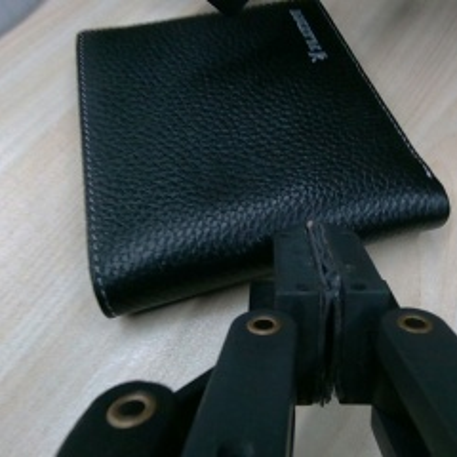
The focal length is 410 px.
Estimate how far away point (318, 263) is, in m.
0.083
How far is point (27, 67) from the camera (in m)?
0.165
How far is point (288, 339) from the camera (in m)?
0.064
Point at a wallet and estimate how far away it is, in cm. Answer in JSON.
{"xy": [244, 143], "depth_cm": 12.6}
